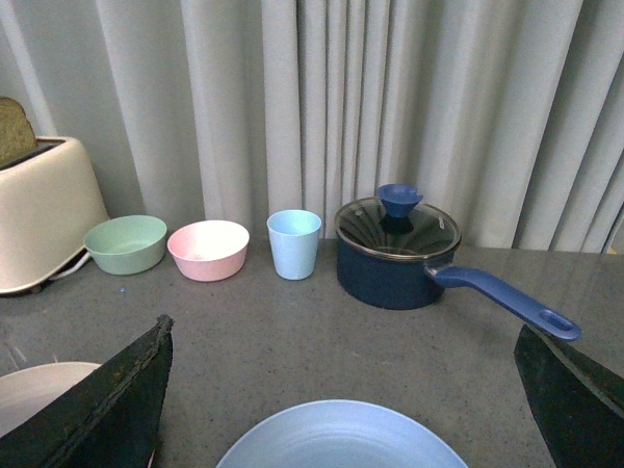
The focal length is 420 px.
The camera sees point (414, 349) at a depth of 47.8 centimeters.
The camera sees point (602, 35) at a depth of 51.8 centimeters.
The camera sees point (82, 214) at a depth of 63.1 centimeters.
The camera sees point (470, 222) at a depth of 71.2 centimeters.
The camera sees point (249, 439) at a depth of 33.9 centimeters.
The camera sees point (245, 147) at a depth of 65.2 centimeters.
